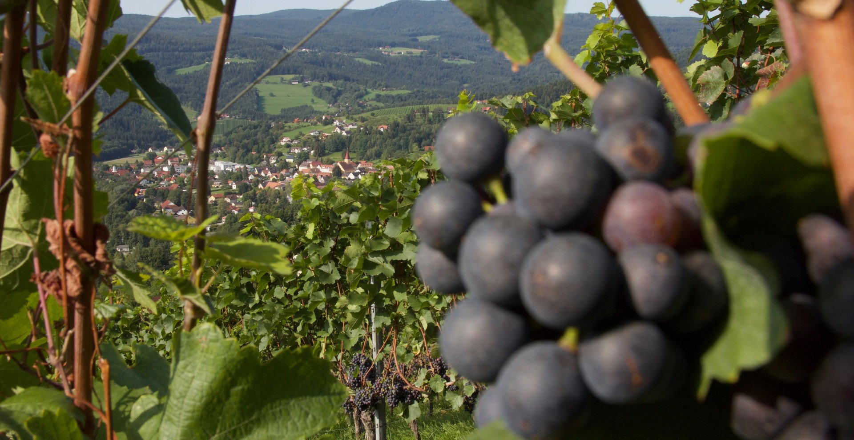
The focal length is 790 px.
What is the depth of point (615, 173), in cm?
12.5
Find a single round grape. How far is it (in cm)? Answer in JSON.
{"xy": [631, 364], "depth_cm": 12.2}
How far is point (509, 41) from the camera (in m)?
0.139
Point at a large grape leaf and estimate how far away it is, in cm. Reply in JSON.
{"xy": [759, 204], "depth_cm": 12.2}
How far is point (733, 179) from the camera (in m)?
0.119
